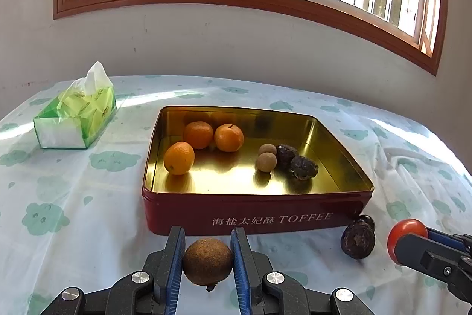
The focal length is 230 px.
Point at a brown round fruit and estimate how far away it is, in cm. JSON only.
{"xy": [208, 259], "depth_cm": 10.3}
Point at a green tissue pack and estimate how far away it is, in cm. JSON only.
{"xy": [78, 114], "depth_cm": 28.4}
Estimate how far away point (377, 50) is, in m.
0.571
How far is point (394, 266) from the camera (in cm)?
17.5
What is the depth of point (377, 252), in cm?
19.2
